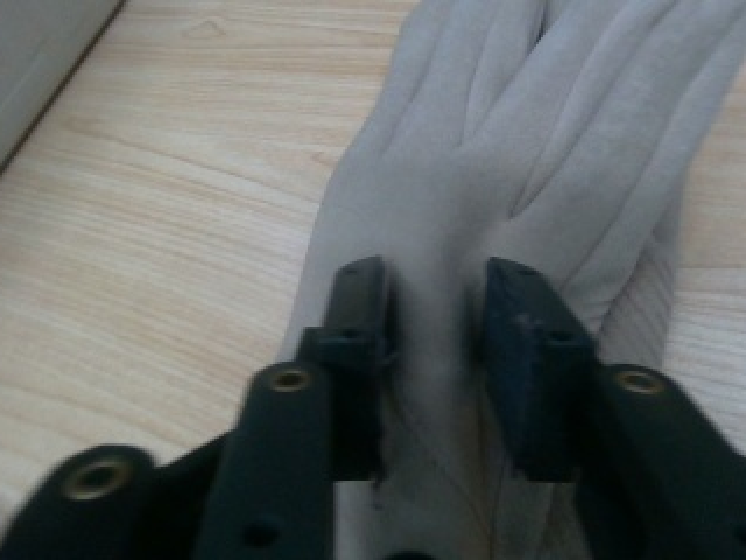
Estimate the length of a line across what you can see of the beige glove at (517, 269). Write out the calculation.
Real span: about 9.8 cm
Edges: (319, 212), (668, 314)
Span in pixels = sqrt((668 - 319)^2 + (314 - 212)^2) = 364 px
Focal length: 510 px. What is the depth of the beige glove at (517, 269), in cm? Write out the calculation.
Depth = focal length * real span / span in pixels = 510 * 9.8 / 364 = 13.7 cm
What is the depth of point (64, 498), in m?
0.05
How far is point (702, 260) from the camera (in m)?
0.13
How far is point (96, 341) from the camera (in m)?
0.16
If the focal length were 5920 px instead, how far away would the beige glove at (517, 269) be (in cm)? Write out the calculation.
Depth = focal length * real span / span in pixels = 5920 * 9.8 / 364 = 159.4 cm
